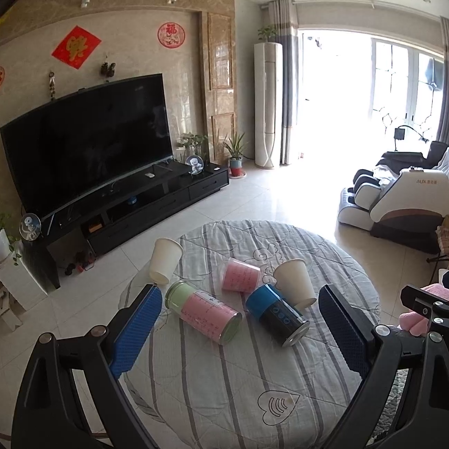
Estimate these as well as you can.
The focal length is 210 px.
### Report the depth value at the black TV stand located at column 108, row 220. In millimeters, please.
1427 millimeters

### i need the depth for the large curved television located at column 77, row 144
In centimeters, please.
116.1 centimeters

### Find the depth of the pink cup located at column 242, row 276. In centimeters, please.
40.3 centimeters

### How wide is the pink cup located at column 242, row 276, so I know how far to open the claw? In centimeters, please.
6.8 centimeters

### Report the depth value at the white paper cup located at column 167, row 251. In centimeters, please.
45.0 centimeters

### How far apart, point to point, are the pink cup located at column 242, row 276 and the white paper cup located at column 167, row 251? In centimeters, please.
17.6 centimeters

